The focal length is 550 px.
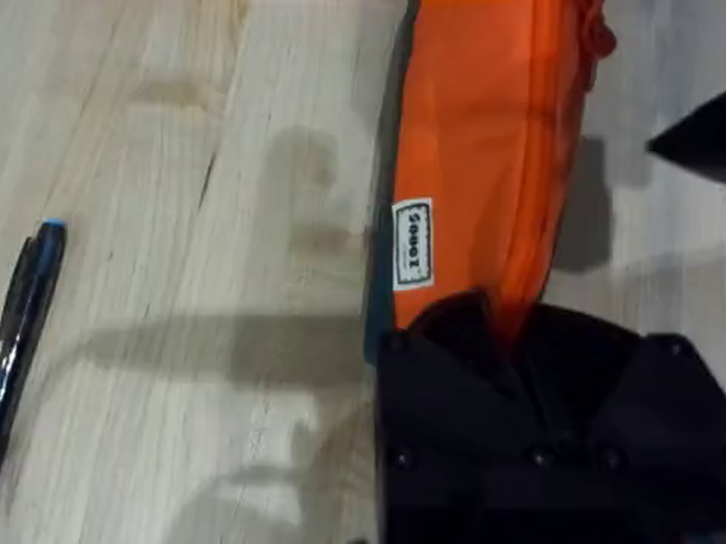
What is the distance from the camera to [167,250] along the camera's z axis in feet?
0.853

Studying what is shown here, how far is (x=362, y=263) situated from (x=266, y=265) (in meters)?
0.046

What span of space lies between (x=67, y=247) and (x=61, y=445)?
8.8 centimetres

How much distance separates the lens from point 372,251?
27.2cm

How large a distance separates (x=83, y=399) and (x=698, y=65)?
37.2cm

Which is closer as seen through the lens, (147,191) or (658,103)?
(147,191)

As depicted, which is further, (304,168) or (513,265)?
(304,168)

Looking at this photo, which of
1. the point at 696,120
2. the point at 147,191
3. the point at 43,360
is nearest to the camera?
the point at 696,120

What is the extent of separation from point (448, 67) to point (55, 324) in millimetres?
203

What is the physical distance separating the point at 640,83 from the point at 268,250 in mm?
230

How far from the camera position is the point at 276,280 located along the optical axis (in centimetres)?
26.3

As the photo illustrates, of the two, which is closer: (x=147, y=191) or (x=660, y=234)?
(x=147, y=191)

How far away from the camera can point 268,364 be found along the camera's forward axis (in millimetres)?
254

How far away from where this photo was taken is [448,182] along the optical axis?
8.34 inches

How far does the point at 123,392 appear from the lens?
0.244 meters

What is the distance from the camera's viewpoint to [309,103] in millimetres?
286

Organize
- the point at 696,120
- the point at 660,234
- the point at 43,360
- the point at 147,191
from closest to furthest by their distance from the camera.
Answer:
the point at 696,120
the point at 43,360
the point at 147,191
the point at 660,234

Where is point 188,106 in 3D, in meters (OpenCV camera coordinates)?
(-0.087, -0.083, 0.277)

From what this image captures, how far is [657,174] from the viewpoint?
30.2cm

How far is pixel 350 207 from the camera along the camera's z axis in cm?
27.6

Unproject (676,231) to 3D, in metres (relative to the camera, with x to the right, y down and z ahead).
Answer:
(0.169, -0.022, 0.296)

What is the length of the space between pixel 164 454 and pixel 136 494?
0.019 m

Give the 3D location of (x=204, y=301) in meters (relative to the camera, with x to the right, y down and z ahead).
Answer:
(-0.073, 0.014, 0.257)
